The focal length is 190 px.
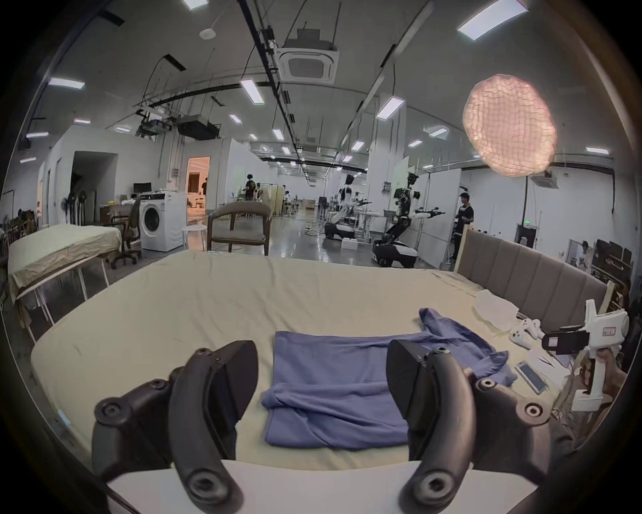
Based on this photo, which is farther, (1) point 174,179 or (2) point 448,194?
(1) point 174,179

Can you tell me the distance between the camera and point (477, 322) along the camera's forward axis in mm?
587

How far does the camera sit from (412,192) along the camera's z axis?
2511 mm

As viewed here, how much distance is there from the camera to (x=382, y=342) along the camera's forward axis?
475 millimetres

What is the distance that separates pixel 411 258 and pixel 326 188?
5865 mm

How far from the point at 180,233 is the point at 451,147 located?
10556 millimetres

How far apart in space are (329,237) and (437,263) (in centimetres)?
242.2

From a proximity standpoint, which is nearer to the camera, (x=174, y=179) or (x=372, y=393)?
(x=372, y=393)

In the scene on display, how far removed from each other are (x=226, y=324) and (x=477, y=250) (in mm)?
1486

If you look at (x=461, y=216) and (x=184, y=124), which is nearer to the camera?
(x=461, y=216)

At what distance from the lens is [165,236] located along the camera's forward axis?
204.7 cm

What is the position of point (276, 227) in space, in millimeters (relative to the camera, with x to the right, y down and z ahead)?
(-1247, -827, 5131)

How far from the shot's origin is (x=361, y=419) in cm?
25.4

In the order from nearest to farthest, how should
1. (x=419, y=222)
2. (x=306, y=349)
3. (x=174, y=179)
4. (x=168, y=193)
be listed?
(x=306, y=349), (x=168, y=193), (x=419, y=222), (x=174, y=179)

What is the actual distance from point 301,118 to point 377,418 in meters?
9.385

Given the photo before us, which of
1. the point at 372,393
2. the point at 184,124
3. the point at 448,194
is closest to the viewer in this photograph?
the point at 372,393

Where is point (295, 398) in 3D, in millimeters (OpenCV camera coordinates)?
(-49, 262, 288)

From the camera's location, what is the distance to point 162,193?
1868 millimetres

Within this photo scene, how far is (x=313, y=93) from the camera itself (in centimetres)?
527.5

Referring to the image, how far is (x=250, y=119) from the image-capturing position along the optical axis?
6.267 m

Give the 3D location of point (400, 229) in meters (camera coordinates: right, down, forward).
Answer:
(1.245, -0.442, 2.800)

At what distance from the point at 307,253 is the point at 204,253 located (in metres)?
2.124

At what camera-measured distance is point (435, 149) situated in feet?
23.527
